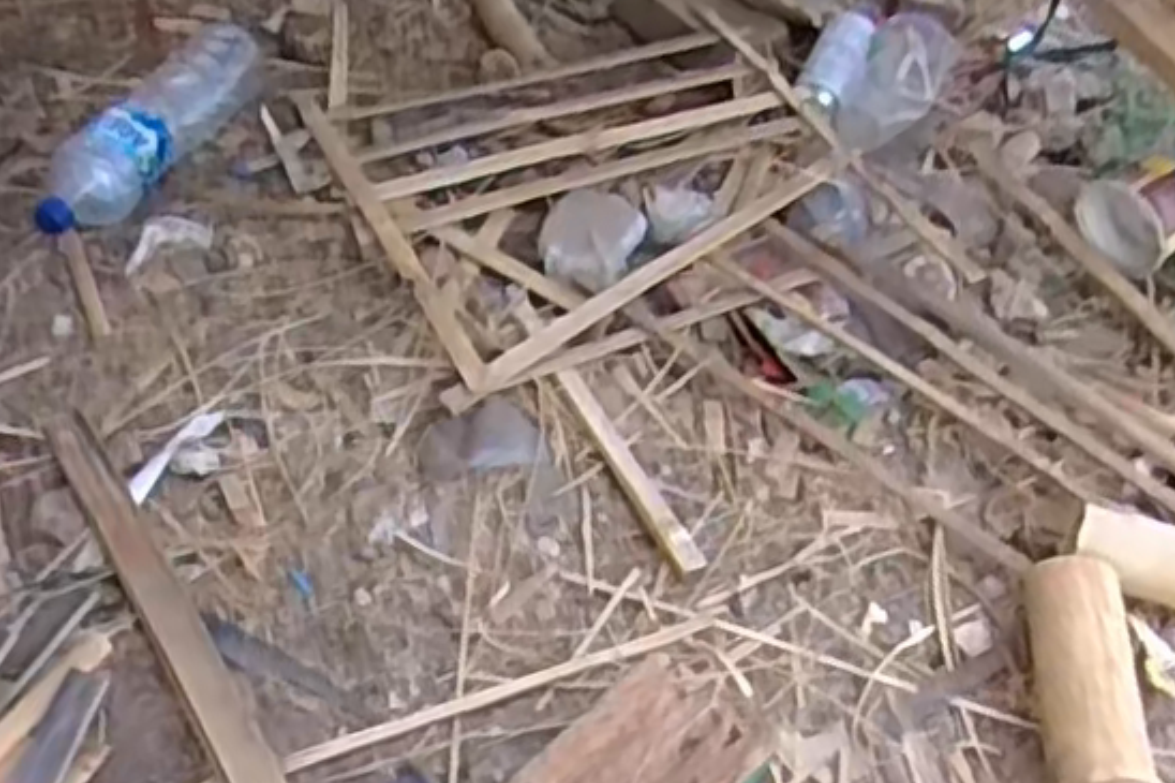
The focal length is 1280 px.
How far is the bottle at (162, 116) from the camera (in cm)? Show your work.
Opposite edges: (41, 231), (250, 34)
Physical size ≈ 28.7 cm
Size in the image = √((250 - 41)² + (231 - 34)²) = 287 px
Distance = focal length × physical size / size in the image = 1280 × 28.7 / 287 = 128.0 cm
